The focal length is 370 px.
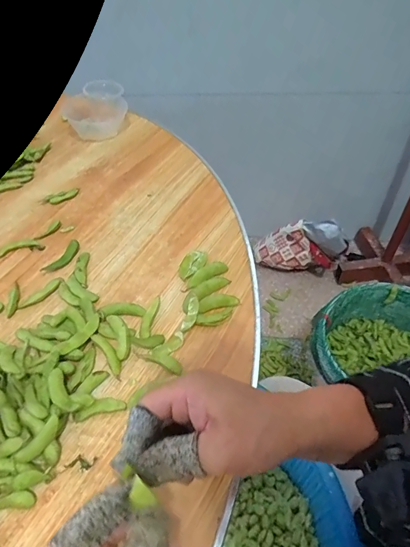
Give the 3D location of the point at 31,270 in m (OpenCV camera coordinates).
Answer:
(-0.207, -0.003, 0.438)

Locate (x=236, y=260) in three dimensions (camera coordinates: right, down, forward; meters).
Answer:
(0.037, -0.015, 0.429)

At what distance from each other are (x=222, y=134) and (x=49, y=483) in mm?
1766

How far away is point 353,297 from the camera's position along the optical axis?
0.904 meters

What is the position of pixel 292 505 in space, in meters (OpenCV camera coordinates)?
(0.105, 0.278, 0.440)

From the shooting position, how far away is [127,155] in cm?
59.3

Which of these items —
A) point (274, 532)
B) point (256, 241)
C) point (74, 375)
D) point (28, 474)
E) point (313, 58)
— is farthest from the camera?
point (256, 241)

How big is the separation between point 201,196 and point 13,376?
32.5 cm

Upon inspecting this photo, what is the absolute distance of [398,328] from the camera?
92.8 cm

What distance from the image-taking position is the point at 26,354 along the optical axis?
0.356m

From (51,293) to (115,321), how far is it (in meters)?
0.093

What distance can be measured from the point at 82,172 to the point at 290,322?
2.949 ft

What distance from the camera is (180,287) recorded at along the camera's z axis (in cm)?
40.8

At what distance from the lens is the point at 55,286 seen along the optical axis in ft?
1.347

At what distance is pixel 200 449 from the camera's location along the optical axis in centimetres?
21.3

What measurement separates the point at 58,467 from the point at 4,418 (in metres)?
0.060

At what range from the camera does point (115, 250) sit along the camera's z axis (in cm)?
45.5

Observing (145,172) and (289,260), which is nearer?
(145,172)

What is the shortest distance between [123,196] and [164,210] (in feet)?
0.235

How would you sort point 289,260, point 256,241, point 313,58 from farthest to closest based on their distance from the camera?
point 256,241 → point 289,260 → point 313,58

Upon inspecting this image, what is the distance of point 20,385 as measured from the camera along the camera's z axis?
0.321 meters

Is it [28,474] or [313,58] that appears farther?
[313,58]

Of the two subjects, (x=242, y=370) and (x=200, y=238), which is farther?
(x=200, y=238)
